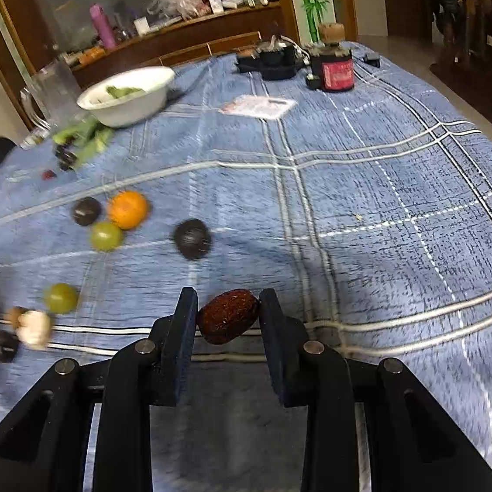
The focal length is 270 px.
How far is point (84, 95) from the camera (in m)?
0.35
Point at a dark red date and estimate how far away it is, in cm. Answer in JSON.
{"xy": [228, 316], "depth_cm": 11.1}
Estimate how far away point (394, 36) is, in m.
2.82
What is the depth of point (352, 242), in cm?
15.3
